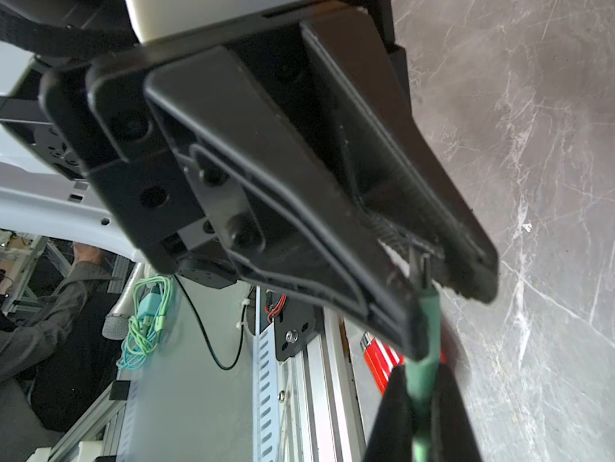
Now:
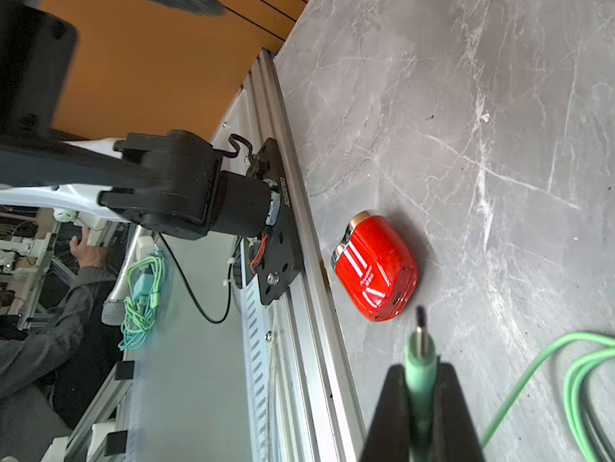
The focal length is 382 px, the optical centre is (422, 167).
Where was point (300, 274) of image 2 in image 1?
[319, 337]
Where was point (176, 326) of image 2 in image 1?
[179, 352]
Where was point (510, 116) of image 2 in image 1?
[554, 233]
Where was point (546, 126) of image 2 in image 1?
[590, 254]
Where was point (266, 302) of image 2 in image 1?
[281, 358]
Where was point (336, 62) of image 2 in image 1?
hidden
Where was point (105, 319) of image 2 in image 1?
[105, 332]
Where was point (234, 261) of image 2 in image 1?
[249, 303]
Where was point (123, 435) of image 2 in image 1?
[112, 460]
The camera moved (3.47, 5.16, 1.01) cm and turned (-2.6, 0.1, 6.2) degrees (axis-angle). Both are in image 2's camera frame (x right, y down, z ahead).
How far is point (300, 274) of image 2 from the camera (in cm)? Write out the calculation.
Match in image 1: (319, 337)
Lens distortion: small, but non-square pixels can throw off triangulation
Estimated depth ≈ 37.9 cm
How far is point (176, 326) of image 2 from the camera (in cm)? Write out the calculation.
Match in image 1: (179, 352)
Lens distortion: small, but non-square pixels can throw off triangulation
Estimated depth ≈ 57.5 cm
